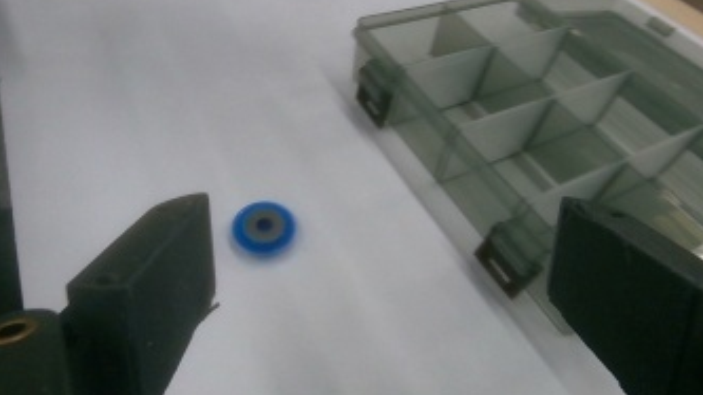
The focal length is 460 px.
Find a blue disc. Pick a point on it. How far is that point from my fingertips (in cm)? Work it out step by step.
Where the fingertips would meet: at (375, 214), depth ≈ 11.2 cm
Blue disc: at (262, 227), depth ≈ 21.1 cm
Ahead = object depth - fingertip depth = 21.1 - 11.2 = 9.9 cm
Right of the fingertips ≈ -4.4 cm
Down from the fingertips ≈ 1.1 cm
Total distance = sqrt(ahead^2 + right^2 + down^2) = sqrt(9.9^2 + (-4.4)^2 + 1.1^2) = 10.9 cm
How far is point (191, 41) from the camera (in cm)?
30.2
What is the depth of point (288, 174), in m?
0.239
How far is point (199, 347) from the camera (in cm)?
17.8
